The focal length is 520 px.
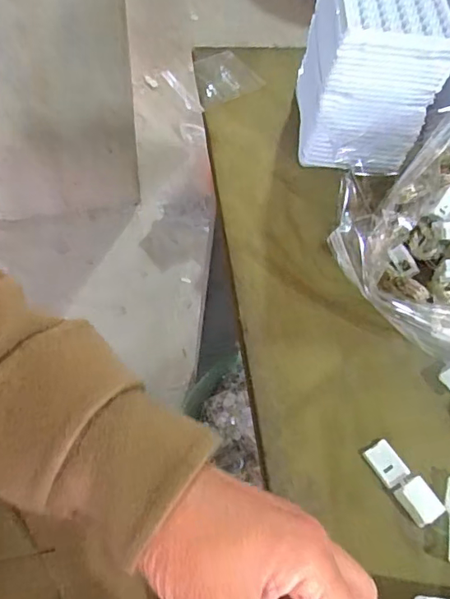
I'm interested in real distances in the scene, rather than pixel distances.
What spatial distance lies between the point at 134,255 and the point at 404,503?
3.539 feet

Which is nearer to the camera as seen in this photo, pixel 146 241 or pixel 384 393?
pixel 384 393

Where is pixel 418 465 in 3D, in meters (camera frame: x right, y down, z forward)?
(0.129, 0.111, 0.356)

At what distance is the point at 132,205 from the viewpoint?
4.227 feet

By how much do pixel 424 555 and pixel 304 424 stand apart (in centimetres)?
10.4

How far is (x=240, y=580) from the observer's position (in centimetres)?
21.0

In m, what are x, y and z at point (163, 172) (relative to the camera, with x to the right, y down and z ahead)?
(-0.185, -0.380, 1.555)

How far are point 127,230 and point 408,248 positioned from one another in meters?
0.997

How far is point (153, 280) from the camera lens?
131.6 centimetres

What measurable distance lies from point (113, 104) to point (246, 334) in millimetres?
780

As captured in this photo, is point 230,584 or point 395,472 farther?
point 395,472

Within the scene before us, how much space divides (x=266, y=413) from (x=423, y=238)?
19.2 centimetres

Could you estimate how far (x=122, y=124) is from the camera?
106.5 centimetres

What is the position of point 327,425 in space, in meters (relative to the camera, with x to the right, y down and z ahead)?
(0.070, 0.086, 0.363)

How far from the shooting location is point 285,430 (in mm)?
358

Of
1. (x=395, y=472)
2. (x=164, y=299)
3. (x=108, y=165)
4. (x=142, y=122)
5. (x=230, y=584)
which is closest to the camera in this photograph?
(x=230, y=584)

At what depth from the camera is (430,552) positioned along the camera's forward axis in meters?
0.325

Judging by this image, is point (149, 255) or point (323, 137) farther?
point (149, 255)

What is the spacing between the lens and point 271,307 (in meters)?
0.402

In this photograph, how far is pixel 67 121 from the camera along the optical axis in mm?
1032

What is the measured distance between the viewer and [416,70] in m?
0.400

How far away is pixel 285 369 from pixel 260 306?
0.178 feet

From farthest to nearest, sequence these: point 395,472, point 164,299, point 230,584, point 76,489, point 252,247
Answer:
1. point 164,299
2. point 252,247
3. point 395,472
4. point 76,489
5. point 230,584
